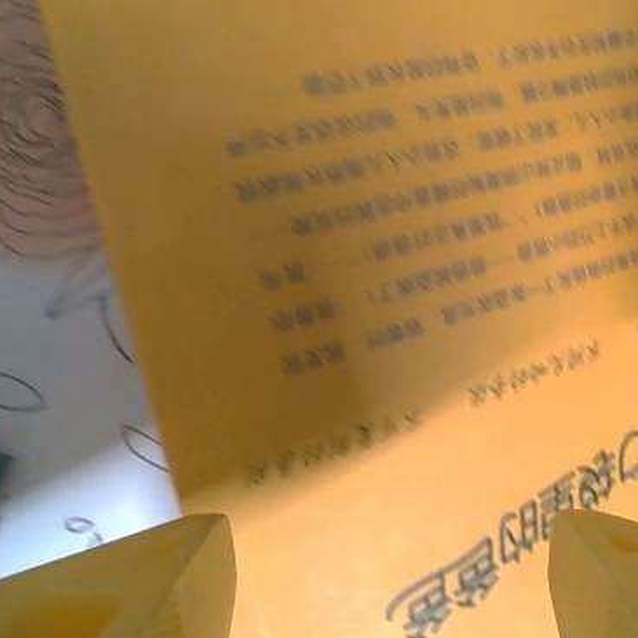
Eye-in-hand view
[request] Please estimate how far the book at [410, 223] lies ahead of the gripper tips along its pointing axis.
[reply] About 4.1 centimetres.
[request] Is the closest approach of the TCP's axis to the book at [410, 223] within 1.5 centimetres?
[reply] no
